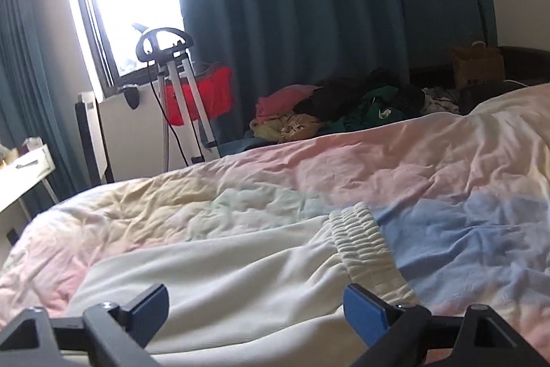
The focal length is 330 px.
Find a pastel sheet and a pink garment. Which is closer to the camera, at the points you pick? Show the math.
Pastel sheet: at (491, 205), depth: about 41.5 cm
Pink garment: at (284, 99), depth: about 144.2 cm
Comparison: 41.5 < 144.2
Closer to the camera: pastel sheet
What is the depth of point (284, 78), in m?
1.640
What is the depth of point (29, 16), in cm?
142.7
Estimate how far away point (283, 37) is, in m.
1.549
